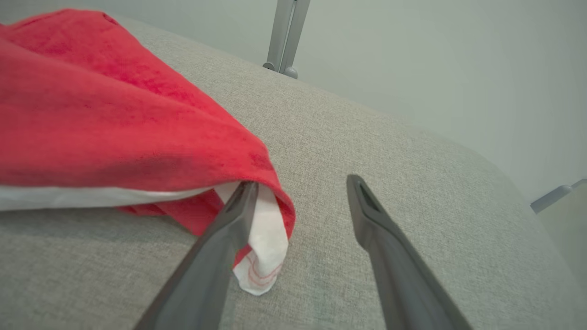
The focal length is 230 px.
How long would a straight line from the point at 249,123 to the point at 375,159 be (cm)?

Straight line: 13.3 cm.

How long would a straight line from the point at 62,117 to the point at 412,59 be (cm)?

Straight line: 65.5 cm.

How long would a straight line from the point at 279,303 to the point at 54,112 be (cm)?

Straight line: 13.7 cm.

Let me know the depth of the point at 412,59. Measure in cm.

55.6 cm or so.

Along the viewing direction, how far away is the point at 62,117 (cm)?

Approximately 8.8 cm.

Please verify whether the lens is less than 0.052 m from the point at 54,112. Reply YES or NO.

NO

